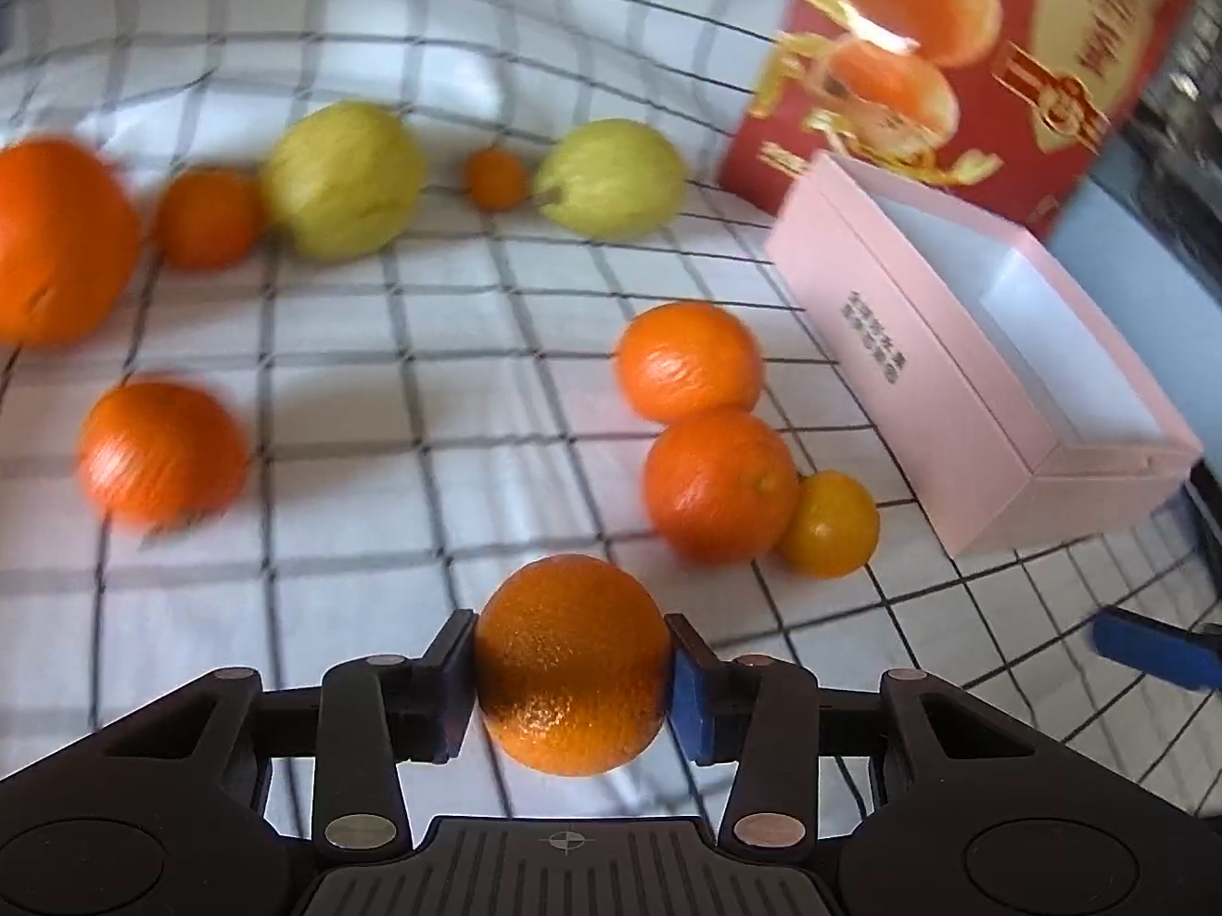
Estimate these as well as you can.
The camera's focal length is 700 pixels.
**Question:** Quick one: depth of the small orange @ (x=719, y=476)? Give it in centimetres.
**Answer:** roughly 18.1 cm

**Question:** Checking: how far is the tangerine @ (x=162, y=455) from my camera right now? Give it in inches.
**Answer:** roughly 5.5 in

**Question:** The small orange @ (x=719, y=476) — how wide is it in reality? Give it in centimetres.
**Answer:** roughly 4.4 cm

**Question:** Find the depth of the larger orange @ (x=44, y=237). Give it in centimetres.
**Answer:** roughly 15.0 cm

